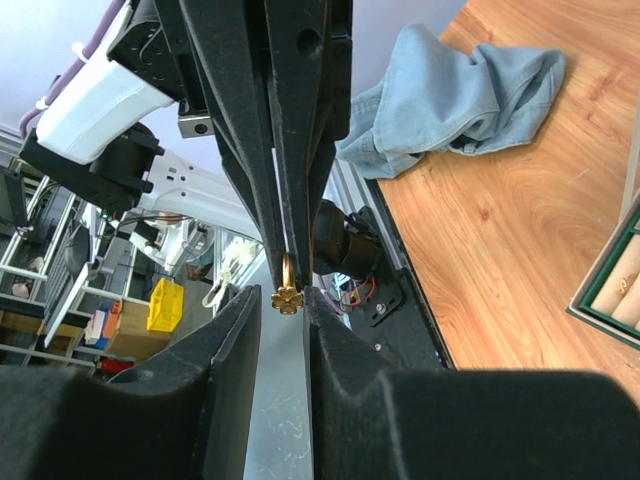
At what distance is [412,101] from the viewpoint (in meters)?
0.548

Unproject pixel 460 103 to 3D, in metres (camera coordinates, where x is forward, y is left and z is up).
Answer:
(0.511, -0.164, 0.160)

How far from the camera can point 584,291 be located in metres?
0.335

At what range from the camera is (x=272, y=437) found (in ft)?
2.337

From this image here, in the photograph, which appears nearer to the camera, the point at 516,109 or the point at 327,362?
the point at 327,362

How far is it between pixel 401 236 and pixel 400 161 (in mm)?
110

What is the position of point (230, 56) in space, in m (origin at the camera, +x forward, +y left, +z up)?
(0.137, 0.029, 0.059)

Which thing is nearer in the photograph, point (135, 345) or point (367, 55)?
point (367, 55)

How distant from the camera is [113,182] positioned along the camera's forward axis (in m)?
0.433

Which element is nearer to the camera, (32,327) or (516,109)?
(516,109)

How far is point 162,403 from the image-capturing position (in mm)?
47

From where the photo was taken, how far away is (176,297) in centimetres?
407.5

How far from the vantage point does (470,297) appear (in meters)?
0.489

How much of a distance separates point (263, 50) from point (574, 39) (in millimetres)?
488

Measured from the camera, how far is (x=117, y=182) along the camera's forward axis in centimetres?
43.6

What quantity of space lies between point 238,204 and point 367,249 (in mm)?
199

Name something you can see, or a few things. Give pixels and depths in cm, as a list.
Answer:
- box (637, 328): 30.3 cm

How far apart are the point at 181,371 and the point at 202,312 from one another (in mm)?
3692
